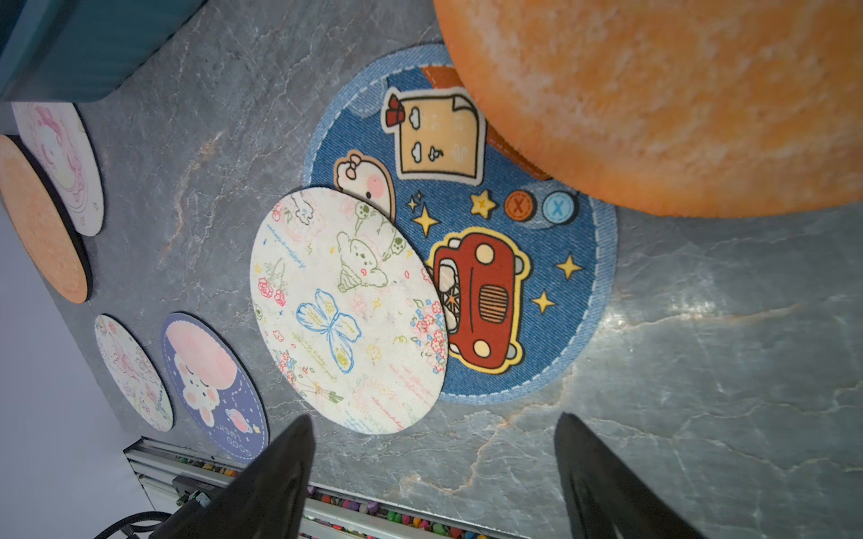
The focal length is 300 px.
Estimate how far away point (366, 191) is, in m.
0.171
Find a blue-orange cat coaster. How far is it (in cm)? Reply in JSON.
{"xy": [513, 240], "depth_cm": 14.3}
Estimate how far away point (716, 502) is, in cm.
14.0
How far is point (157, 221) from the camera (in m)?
0.275
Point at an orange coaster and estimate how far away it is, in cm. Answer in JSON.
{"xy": [693, 107], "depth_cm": 10.1}
